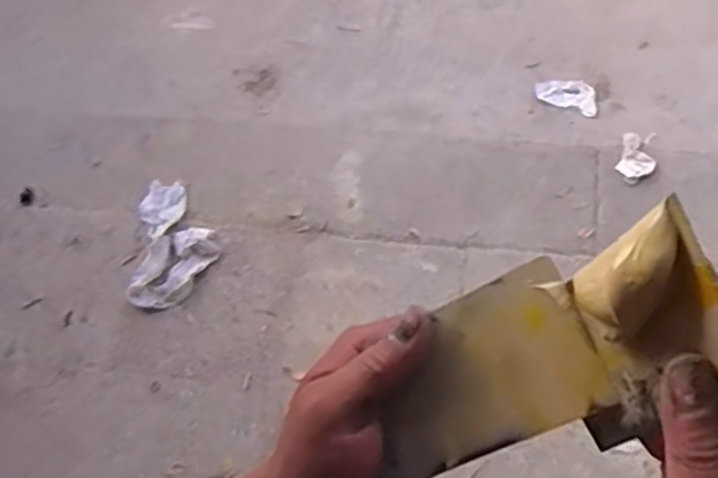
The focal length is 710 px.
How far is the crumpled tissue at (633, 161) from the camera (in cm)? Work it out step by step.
Endpoints: (632, 132), (632, 184)
Real size ≈ 13.3 cm
Size in the image = 184 − 132 = 52 px
Distance from the camera = focal length × real size ÷ size in the image = 710 × 13.3 ÷ 52 = 181.6 cm
